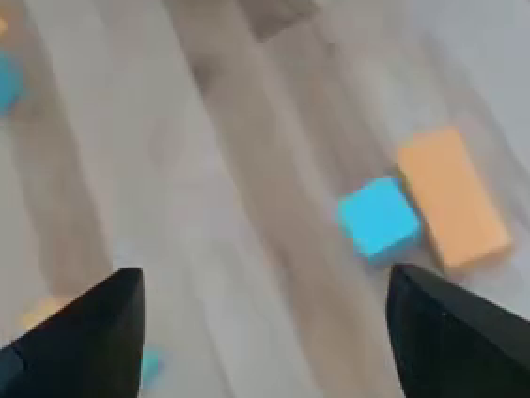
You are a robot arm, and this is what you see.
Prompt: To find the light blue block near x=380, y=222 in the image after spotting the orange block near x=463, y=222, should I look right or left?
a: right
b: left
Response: b

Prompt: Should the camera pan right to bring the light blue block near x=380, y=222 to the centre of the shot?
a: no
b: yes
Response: b

